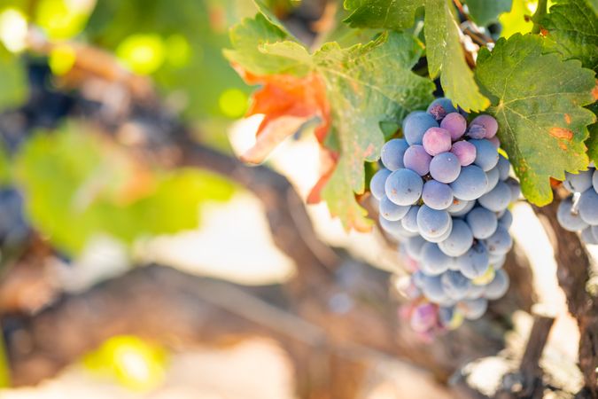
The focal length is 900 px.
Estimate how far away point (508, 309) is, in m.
0.499
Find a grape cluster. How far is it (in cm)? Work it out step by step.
Pixel: (448, 212)
Edge pixels: (439, 98), (455, 325)
Size in the image = sqrt((455 - 439)**2 + (325 - 98)**2) = 228 px
Physical size ~ 8.4 cm
Depth = focal length * physical size / size in the image = 900 * 8.4 / 228 = 33.2 cm
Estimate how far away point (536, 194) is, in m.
0.327
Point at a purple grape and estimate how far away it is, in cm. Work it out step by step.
Pixel: (404, 187)
Edge pixels: (384, 187), (423, 186)
Size in the image = sqrt((423 - 384)**2 + (187 - 186)**2) = 39 px
Physical size ~ 1.3 cm
Depth = focal length * physical size / size in the image = 900 * 1.3 / 39 = 30.0 cm
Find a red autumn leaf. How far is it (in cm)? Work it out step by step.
Pixel: (285, 109)
Edge pixels: (241, 157), (321, 78)
Size in the image = sqrt((321 - 241)**2 + (157 - 78)**2) = 112 px
Physical size ~ 4.8 cm
Depth = focal length * physical size / size in the image = 900 * 4.8 / 112 = 38.6 cm
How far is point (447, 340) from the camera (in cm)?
50.0
